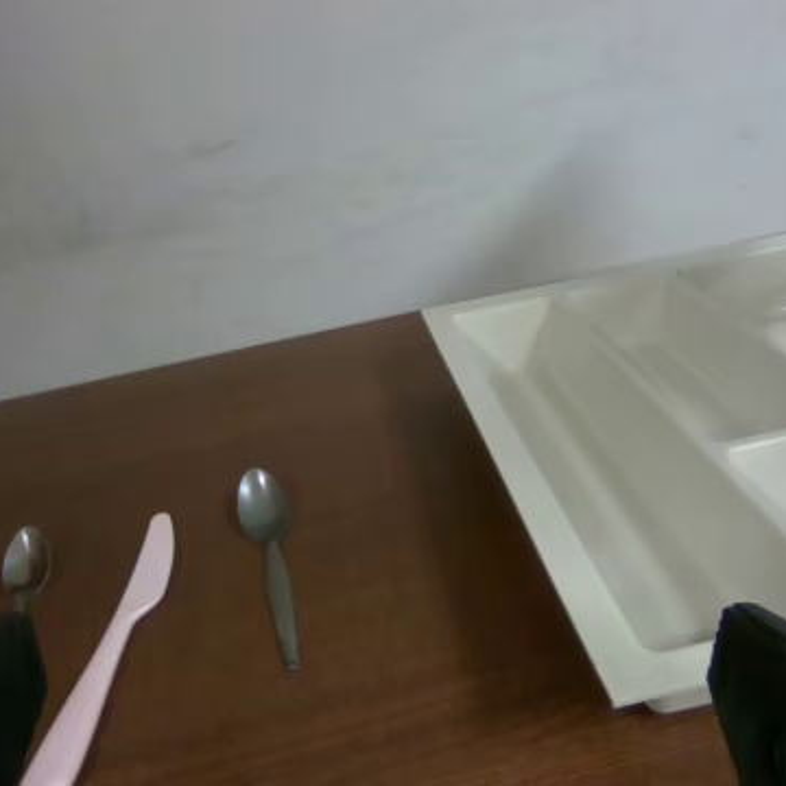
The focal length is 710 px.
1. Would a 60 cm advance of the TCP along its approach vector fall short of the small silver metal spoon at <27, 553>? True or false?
false
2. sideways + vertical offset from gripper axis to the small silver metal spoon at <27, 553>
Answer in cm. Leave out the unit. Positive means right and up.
[-20.2, -18.6]
